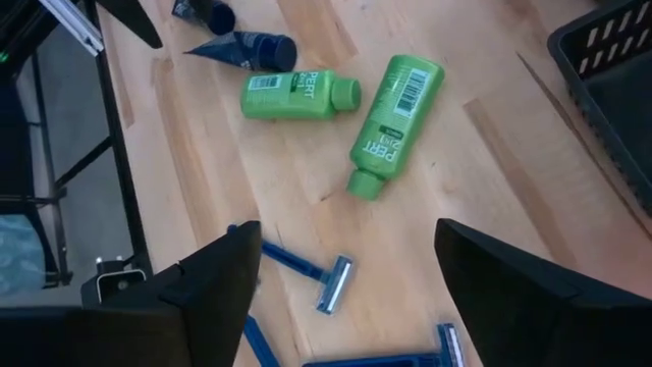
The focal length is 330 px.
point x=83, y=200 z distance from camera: 184 centimeters
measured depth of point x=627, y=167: 14 centimeters
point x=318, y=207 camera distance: 26 centimeters
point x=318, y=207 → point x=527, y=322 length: 20 centimeters
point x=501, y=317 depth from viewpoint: 8 centimeters
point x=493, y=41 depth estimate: 22 centimeters
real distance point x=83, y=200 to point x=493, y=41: 219 centimeters
